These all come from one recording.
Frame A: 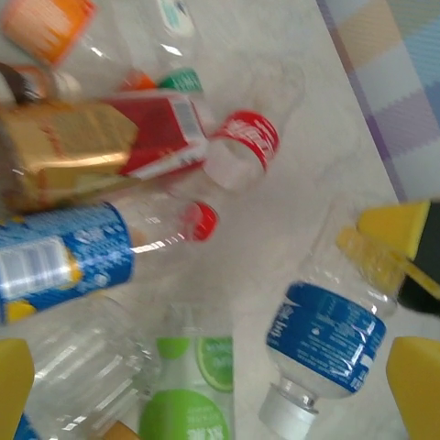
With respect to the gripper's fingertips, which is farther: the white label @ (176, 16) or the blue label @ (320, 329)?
white label
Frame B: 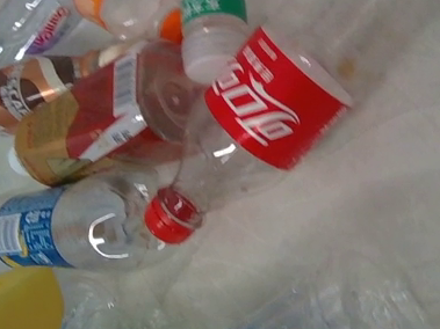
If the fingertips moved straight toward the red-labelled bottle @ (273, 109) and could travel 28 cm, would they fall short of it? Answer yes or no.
No.
